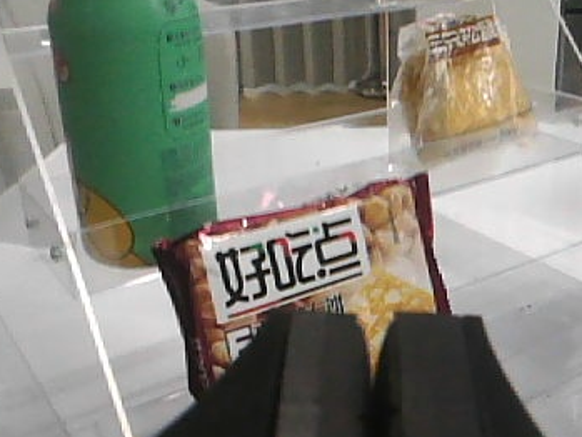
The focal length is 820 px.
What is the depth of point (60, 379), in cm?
47.7
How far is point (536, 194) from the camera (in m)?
0.738
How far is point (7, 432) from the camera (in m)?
0.431
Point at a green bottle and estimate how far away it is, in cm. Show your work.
Position in the image: (125, 22)
Edges: (54, 51), (200, 29)
Span in pixels = sqrt((200 - 54)^2 + (51 - 29)^2) = 148 px
Real span ≈ 6.3 cm
Depth = focal length * real span / span in pixels = 820 * 6.3 / 148 = 34.9 cm
